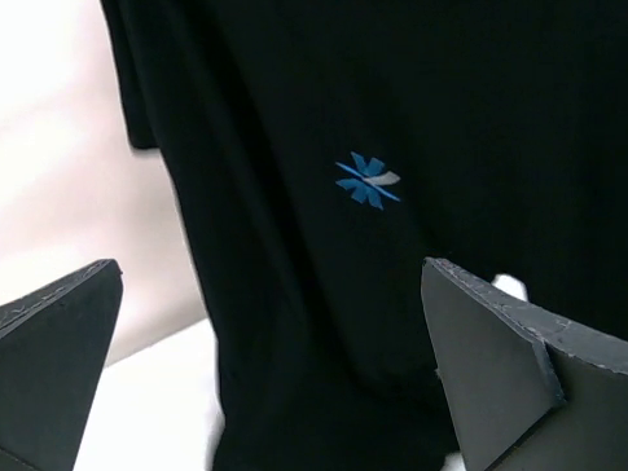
[request] Tell me: the surface at (461, 444) or the surface at (519, 52), which is nearer the camera?
[reply] surface at (461, 444)
[request] Please identify which of the surface at (231, 108) and the surface at (33, 260) is nearest the camera.
[reply] surface at (231, 108)
[request] What's the depth to the surface at (200, 414), in millimetres? Roughly is fine.
[reply] 644
